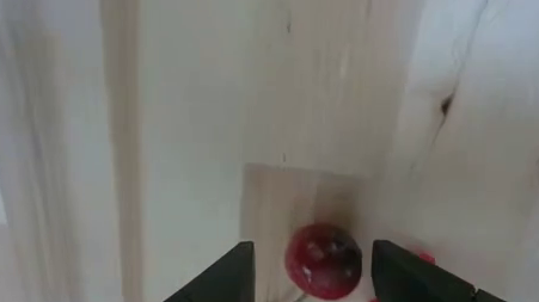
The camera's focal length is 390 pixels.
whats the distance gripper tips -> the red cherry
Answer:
roughly 0.6 cm
